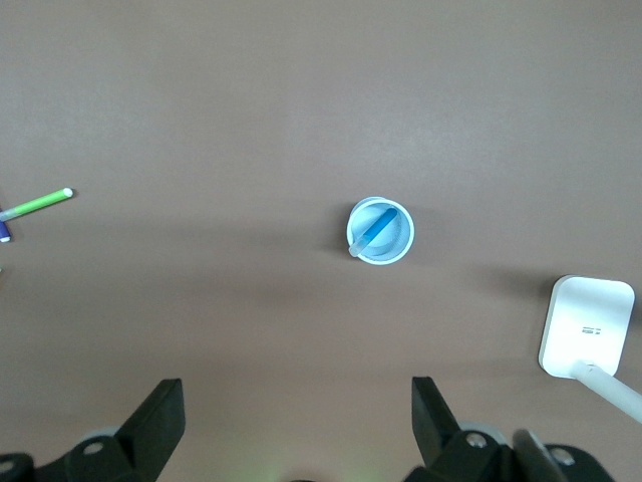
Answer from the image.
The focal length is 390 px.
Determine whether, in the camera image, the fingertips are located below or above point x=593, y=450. above
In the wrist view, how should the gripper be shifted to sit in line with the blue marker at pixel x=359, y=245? right 6.3 centimeters, then up 1.3 centimeters
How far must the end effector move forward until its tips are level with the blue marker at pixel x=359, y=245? about 36.7 centimeters
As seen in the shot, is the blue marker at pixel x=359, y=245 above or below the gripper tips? above
